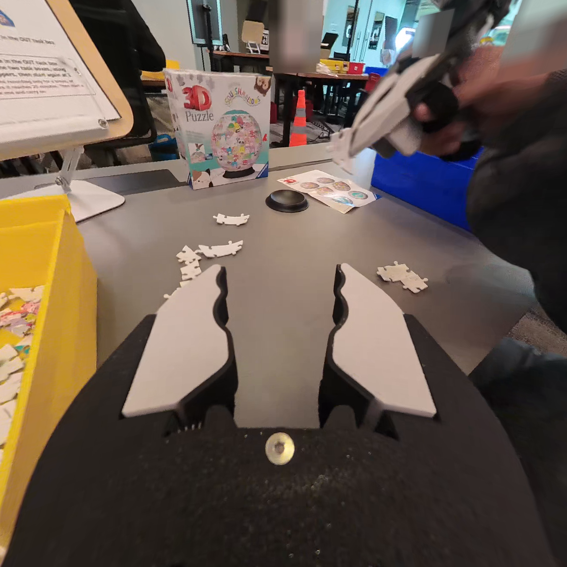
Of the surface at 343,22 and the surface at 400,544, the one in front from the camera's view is the surface at 400,544.
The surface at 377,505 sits 4.2 centimetres from the camera.
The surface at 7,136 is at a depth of 27.5 centimetres.
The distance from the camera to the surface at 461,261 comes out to 38.9 centimetres.
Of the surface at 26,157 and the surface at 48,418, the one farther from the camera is the surface at 26,157.
